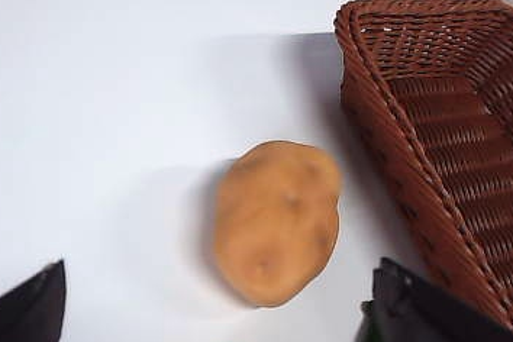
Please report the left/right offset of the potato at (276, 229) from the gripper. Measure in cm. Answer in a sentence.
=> The lateral offset of the potato at (276, 229) from the gripper fingertips is 2.7 centimetres to the right.
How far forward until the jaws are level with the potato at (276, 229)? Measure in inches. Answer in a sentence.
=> The along-axis distance from the fingertips to the potato at (276, 229) works out to 6.7 inches.
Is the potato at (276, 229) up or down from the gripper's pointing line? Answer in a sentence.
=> In the tool frame, the vertical direction toward the potato at (276, 229) is down.
